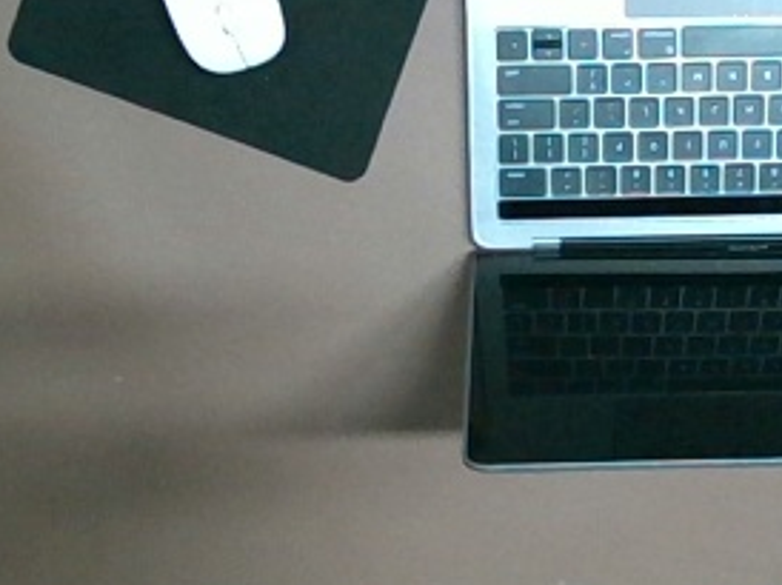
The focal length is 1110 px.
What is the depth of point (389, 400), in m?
0.631
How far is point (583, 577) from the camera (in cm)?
64.3
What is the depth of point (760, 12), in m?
0.592
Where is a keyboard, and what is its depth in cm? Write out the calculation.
Pixel: (692, 118)
Opposite edges: (747, 23), (750, 208)
Size in the image = sqrt((750 - 747)^2 + (208 - 23)^2) = 185 px
Actual size: about 10.0 cm
Depth = focal length * actual size / size in the image = 1110 * 10.0 / 185 = 60.0 cm
